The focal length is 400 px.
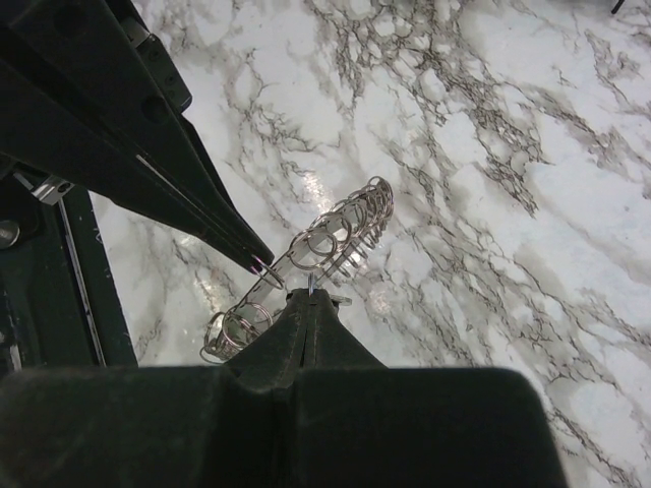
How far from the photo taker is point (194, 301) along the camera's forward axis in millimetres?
363

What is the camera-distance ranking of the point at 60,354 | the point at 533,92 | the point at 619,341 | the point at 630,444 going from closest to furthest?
the point at 630,444
the point at 619,341
the point at 60,354
the point at 533,92

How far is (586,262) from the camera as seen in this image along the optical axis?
342 mm

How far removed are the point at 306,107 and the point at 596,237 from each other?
0.982 feet

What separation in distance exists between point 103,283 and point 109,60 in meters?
0.324

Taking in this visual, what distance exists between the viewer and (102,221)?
396mm

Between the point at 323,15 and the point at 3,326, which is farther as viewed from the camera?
the point at 323,15

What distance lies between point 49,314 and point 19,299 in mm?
35

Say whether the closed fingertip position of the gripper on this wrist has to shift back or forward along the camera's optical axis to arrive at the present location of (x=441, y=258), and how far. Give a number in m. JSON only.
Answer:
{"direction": "forward", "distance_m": 0.206}

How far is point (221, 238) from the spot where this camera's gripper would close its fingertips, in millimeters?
44

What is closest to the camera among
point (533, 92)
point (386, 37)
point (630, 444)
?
point (630, 444)

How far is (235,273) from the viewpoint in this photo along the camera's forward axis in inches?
14.48

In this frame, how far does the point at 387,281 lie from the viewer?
35.3 cm

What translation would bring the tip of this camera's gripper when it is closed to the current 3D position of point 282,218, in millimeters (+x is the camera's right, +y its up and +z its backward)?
(-37, 46, -230)

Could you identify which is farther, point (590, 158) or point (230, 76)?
point (230, 76)

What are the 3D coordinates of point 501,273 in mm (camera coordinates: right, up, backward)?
(151, -24, -346)

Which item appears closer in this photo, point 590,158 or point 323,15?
point 590,158

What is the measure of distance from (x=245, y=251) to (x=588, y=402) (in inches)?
11.95

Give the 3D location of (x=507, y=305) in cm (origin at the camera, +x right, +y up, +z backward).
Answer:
(15.2, -5.0, -33.8)

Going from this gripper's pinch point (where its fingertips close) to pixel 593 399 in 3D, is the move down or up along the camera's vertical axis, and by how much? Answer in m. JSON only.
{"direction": "down", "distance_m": 0.101}

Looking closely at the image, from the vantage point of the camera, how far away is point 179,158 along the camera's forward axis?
138 mm

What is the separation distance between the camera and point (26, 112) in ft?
0.335

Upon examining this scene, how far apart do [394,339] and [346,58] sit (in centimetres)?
29.6

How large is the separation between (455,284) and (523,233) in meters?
0.078

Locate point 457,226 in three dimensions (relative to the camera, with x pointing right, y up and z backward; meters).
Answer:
(0.117, 0.018, -0.362)

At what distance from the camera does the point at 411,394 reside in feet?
0.104

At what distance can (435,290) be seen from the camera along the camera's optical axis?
34.7cm
